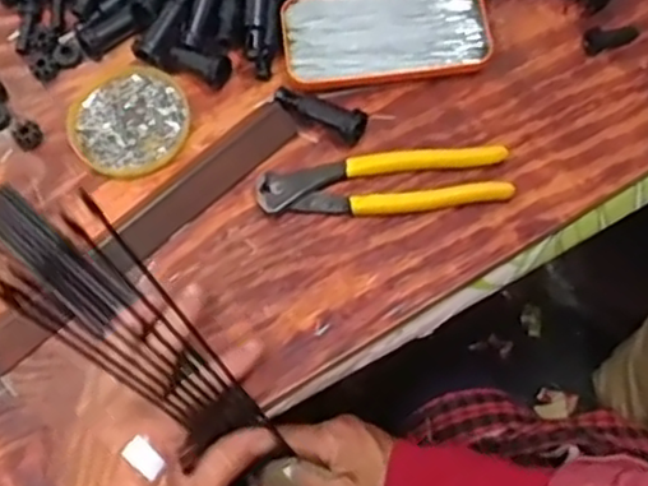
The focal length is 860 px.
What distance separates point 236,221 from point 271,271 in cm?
4.2

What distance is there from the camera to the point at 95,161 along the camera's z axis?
59.4cm

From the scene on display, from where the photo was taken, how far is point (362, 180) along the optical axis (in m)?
0.584

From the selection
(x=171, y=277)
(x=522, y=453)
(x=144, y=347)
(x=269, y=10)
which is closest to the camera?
(x=144, y=347)

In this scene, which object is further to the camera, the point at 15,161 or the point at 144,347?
the point at 15,161

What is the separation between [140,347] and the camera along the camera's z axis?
0.501 metres

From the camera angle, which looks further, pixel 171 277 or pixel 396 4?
pixel 396 4

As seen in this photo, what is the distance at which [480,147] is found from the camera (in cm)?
57.7

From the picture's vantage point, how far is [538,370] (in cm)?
133.5

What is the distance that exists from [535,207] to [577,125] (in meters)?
0.072

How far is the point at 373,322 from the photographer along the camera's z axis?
544 millimetres

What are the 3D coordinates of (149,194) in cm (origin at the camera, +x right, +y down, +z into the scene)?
(-11.8, -3.3, 58.2)

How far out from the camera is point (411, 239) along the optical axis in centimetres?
56.6

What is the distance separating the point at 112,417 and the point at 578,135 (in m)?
0.356

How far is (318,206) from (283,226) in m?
0.027

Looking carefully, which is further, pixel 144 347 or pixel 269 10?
pixel 269 10

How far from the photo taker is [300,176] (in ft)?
1.854

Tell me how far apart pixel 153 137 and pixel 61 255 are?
10.5cm

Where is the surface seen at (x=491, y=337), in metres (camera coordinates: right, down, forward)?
(0.254, 0.142, 1.319)

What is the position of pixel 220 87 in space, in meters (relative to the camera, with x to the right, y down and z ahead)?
(-0.075, -0.112, 0.611)

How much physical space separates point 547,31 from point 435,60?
0.088 metres

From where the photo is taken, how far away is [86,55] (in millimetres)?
628

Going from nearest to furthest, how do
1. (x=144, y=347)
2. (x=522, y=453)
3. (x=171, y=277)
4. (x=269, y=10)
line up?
(x=144, y=347) < (x=171, y=277) < (x=269, y=10) < (x=522, y=453)
